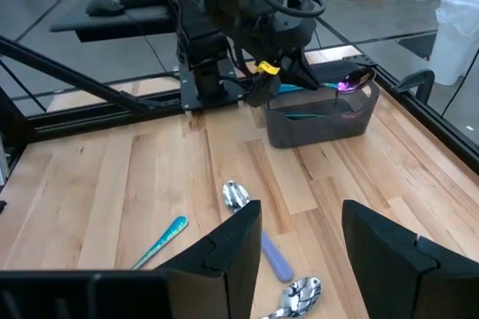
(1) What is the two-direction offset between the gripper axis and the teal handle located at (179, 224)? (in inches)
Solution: The alignment correction needed for the teal handle located at (179, 224) in the gripper frame is 5.8 in left and 6.4 in down.
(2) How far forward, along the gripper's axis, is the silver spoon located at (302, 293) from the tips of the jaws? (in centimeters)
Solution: Still 13.9 cm.
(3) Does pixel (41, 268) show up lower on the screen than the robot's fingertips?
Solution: Yes.
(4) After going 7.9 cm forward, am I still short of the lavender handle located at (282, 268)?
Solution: Yes.
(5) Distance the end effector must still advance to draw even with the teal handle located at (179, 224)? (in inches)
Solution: About 9.5 in.
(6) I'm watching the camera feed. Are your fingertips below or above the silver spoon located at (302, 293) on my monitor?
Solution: The fingertips appear above the silver spoon located at (302, 293) in the shot.
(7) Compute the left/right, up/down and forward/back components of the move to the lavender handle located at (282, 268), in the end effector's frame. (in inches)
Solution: You'd move 0.3 in left, 7.1 in down and 6.9 in forward.
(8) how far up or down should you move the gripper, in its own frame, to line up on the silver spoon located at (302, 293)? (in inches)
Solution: In gripper coordinates, the vertical correction needed to align with the silver spoon located at (302, 293) is 7.2 in down.
